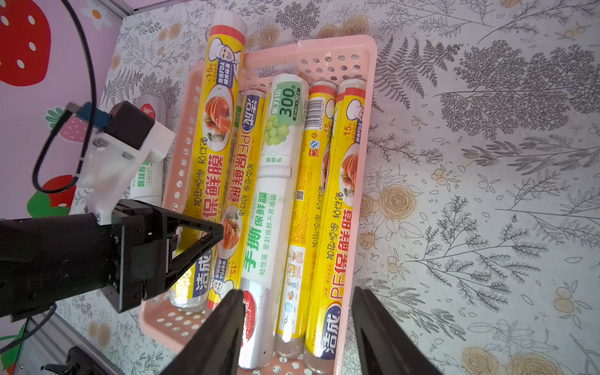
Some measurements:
the move, not forward, that aims the claw at the yellow roll at [221, 97] (meters)?
Answer:
Left 0.090 meters / up 0.063 meters
Teleop check — nudging the hand 0.1 meters forward, would it still be short of the yellow roll at [221, 97]?
Answer:
Yes
